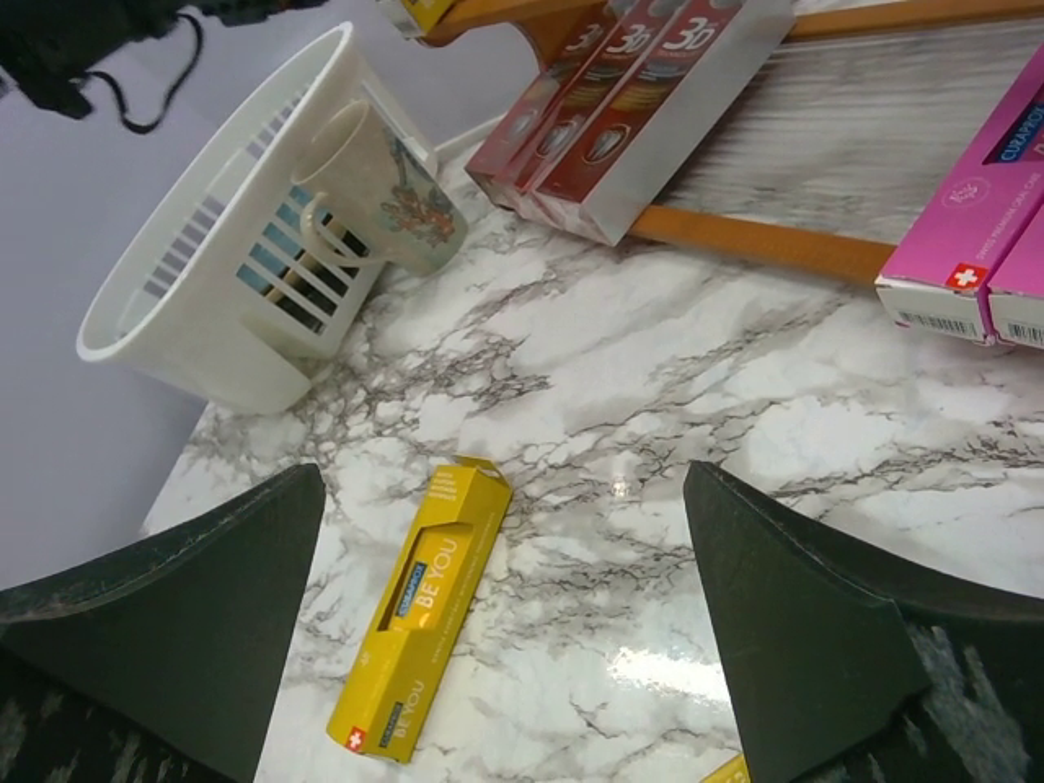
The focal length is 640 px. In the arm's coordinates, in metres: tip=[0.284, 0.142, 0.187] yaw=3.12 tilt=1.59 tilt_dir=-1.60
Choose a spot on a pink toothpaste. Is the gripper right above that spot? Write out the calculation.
Pink toothpaste: at (933, 284)
Spot straight below the gripper: (767, 674)
Offset right in the picture ≈ 0.113 m
Offset up in the picture ≈ 0.098 m
Picture right, in the arm's axes = (cos(yaw), sin(yaw)) = (cos(3.12), sin(3.12)) = (-1.000, 0.022)
Picture up, in the arm's axes = (-sin(yaw), cos(yaw)) = (-0.022, -1.000)
Move = offset right · picture right + offset up · picture up = 0.113 · (-1.000, 0.022) + 0.098 · (-0.022, -1.000) = (-0.115, -0.096) m
Goal = tip + move = (0.284, 0.142) + (-0.115, -0.096) = (0.169, 0.046) m
Distance to move = √((-0.115)² + (-0.096)²) = 0.150 m
Lined up (within 0.02 m)? 0.150 ≥ 0.02, so no
